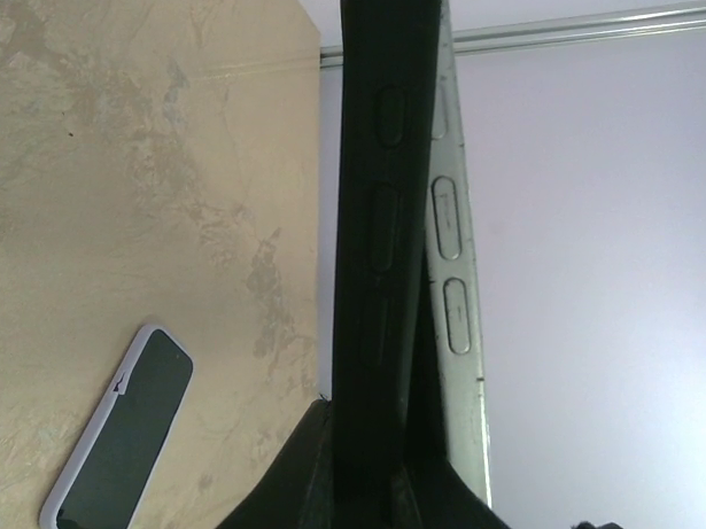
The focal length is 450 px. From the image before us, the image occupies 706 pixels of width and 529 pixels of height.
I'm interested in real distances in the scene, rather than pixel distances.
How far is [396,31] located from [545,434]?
0.812 meters

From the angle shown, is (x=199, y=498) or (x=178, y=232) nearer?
(x=178, y=232)

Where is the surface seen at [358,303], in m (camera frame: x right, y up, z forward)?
(0.001, -0.005, 0.061)

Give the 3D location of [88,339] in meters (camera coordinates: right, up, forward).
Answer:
(-0.183, -0.052, 0.308)

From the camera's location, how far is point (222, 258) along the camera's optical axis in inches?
18.51

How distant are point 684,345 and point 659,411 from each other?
0.109 metres

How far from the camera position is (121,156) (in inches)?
13.17

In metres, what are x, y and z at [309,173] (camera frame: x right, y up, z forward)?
(-0.069, 0.145, 0.716)

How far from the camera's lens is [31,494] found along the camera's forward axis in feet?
0.881

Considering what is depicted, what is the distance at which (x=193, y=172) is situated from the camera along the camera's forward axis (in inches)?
16.56

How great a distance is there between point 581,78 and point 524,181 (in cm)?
18.5

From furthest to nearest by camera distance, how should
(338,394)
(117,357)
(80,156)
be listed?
(117,357) > (80,156) > (338,394)

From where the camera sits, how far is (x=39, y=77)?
27.1cm

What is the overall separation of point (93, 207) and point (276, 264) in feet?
0.989

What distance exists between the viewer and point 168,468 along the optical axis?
1.277 ft

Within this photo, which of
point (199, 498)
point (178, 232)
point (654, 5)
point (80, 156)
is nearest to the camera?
point (80, 156)

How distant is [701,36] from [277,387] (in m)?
0.811

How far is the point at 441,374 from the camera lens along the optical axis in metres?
0.066

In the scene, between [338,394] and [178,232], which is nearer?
[338,394]

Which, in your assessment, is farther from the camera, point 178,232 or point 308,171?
point 308,171

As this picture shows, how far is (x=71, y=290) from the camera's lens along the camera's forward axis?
11.56 inches

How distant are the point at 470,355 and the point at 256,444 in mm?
542

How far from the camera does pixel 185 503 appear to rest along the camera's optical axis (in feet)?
1.355
